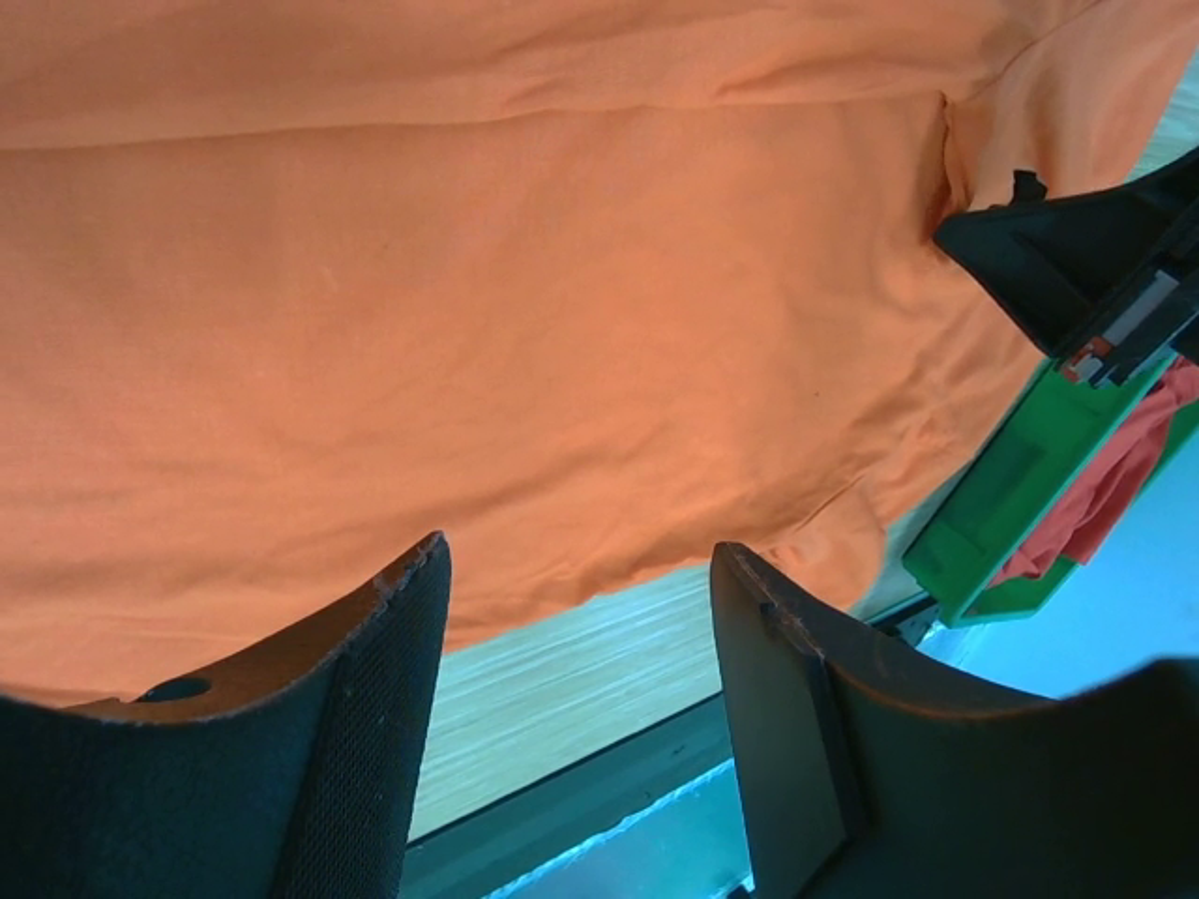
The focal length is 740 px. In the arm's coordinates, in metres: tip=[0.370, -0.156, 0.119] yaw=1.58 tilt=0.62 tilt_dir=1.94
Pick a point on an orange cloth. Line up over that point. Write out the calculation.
Orange cloth: at (572, 285)
Spot straight below the gripper: (390, 333)
Error right in the picture ≈ 0.063 m
Error up in the picture ≈ -0.001 m
Picture right, in the arm's axes = (cos(yaw), sin(yaw)) = (cos(1.58), sin(1.58)) = (-0.009, 1.000)
Picture up, in the arm's axes = (-sin(yaw), cos(yaw)) = (-1.000, -0.009)
Move = error right × picture right + error up × picture up = 0.063 × (-0.009, 1.000) + (-0.001) × (-1.000, -0.009) = (0.000, 0.063) m
New position = tip + move = (0.370, -0.156) + (0.000, 0.063) = (0.370, -0.093) m
Distance to move = √(0.000² + 0.063²) = 0.063 m
Lined up to begin with (within 0.02 m)? 0.063 ≥ 0.02, so no
